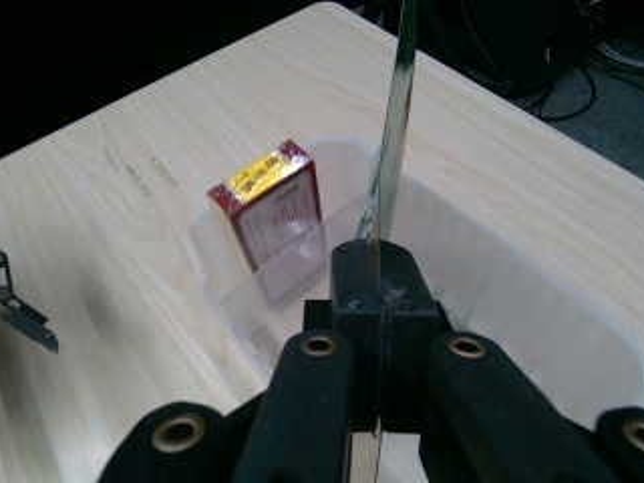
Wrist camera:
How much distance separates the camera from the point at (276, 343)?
31.9 cm
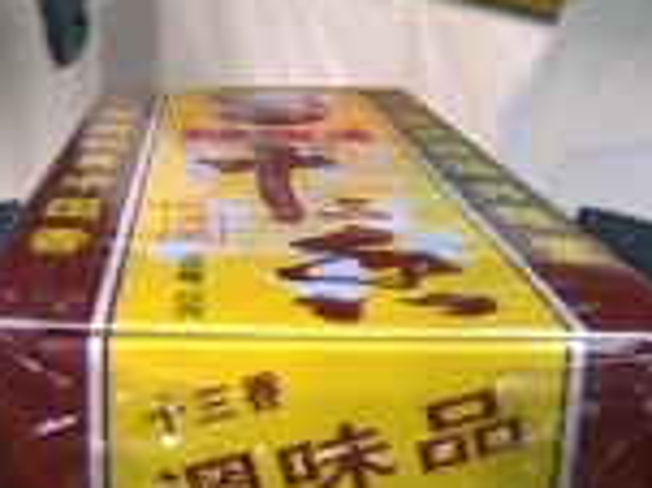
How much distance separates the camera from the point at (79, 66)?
31.0 cm
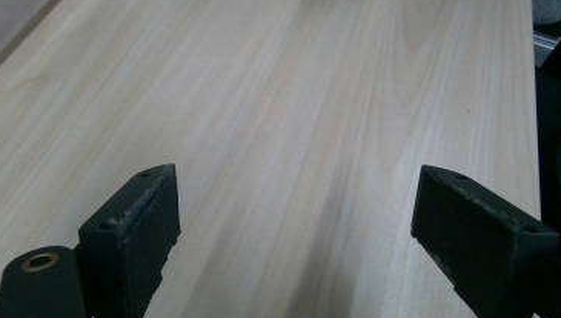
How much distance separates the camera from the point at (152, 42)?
17.4 cm
